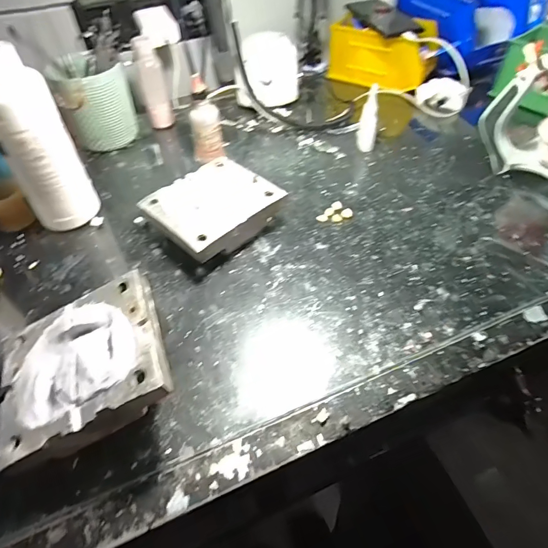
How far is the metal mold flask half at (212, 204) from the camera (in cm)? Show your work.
Edges: (138, 207), (287, 193)
True size ≈ 17.6 cm
Size in pixels = √((287 − 138)² + (207 − 193)²) = 150 px
Focal length ≈ 390 px
Depth = focal length × true size ÷ size in pixels = 390 × 17.6 ÷ 150 = 45.8 cm
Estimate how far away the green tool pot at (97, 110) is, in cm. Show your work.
Edges: (77, 52), (110, 151)
True size ≈ 15.2 cm
Size in pixels = √((110 − 77)² + (151 − 52)²) = 104 px
Depth = focal length × true size ÷ size in pixels = 390 × 15.2 ÷ 104 = 57.0 cm
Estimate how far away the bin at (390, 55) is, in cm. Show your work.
Edges: (328, 58), (436, 58)
True size ≈ 19.1 cm
Size in pixels = 436 − 328 = 108 px
Depth = focal length × true size ÷ size in pixels = 390 × 19.1 ÷ 108 = 69.0 cm
